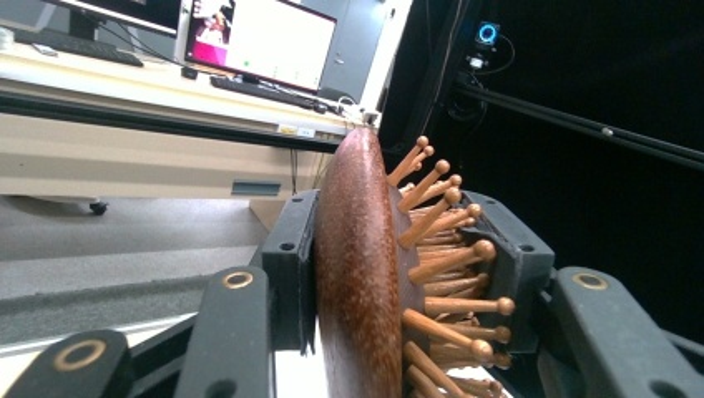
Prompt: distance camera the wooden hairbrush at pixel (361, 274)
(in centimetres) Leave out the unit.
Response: 7.2

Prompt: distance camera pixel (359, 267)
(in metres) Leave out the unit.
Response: 0.073

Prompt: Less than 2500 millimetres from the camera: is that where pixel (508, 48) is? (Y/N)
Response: Y.

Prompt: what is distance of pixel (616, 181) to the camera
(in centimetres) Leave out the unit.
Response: 102.4

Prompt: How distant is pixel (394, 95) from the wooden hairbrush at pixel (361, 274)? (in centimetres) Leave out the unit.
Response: 135.0

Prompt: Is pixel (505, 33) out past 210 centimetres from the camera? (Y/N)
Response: N.

